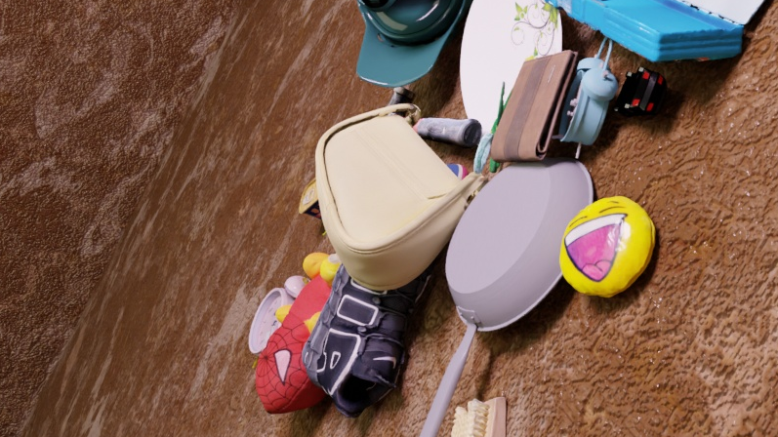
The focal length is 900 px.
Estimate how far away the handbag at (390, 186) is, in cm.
103.8
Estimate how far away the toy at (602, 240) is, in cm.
79.0
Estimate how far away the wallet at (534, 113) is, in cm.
93.5
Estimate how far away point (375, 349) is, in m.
0.99
